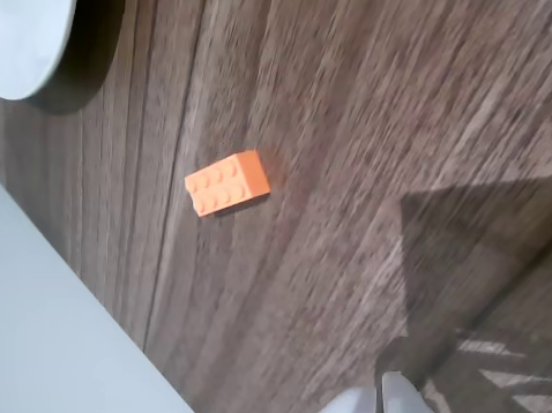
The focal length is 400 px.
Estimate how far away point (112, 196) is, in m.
0.229
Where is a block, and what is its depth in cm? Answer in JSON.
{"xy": [229, 184], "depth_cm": 15.1}
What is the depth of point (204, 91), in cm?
16.1
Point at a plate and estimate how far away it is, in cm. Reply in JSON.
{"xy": [29, 9], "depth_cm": 21.2}
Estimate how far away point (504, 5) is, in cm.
9.3
